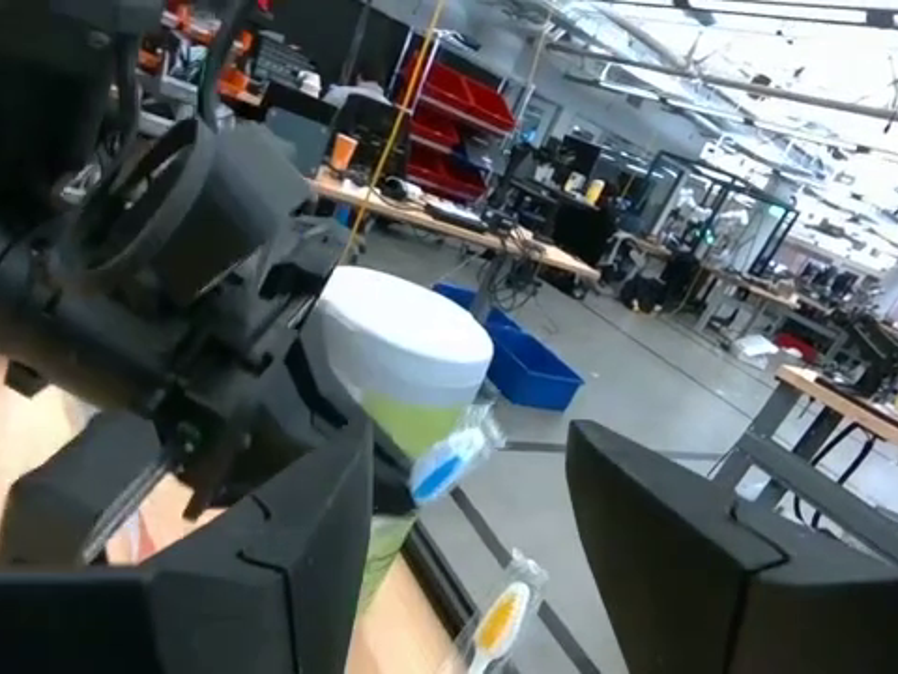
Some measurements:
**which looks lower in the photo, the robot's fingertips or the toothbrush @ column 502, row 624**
The toothbrush @ column 502, row 624.

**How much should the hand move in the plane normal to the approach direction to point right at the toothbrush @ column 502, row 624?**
Right by 26 mm; down by 135 mm.

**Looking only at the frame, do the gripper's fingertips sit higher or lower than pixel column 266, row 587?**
Higher.

